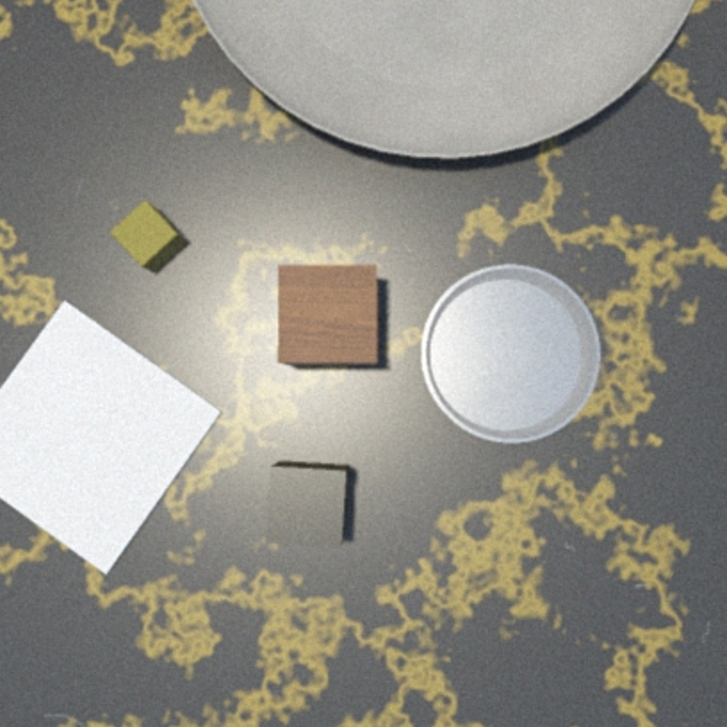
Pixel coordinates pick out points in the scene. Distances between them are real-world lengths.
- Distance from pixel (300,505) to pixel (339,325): 7.8cm
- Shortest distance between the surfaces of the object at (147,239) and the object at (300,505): 10.5cm
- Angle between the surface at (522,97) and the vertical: 67 degrees
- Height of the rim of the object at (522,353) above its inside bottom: 1.5cm
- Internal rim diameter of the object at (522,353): 7.6cm
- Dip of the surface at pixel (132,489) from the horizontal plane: 0 degrees
